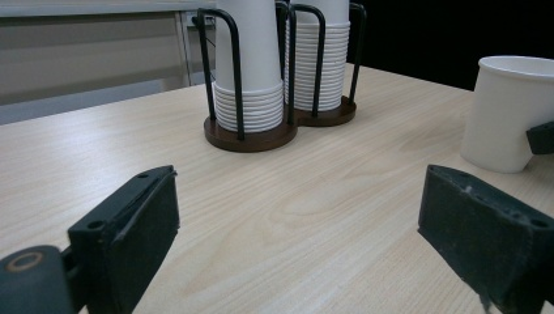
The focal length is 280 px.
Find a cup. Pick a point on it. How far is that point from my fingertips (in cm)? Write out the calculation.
Where the fingertips would meet: at (301, 175), depth ≈ 11.4 cm
Cup: at (512, 107), depth ≈ 23.7 cm
Forward = object depth - fingertip depth = 23.7 - 11.4 = 12.3 cm
Right of the fingertips ≈ 18.9 cm
Down from the fingertips ≈ -4.9 cm
Total distance = √(forward² + right² + down²) = √(12.3² + 18.9² + (-4.9)²) = 23.1 cm
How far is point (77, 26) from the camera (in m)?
1.314
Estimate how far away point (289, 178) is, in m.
0.249
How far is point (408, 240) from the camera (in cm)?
19.0
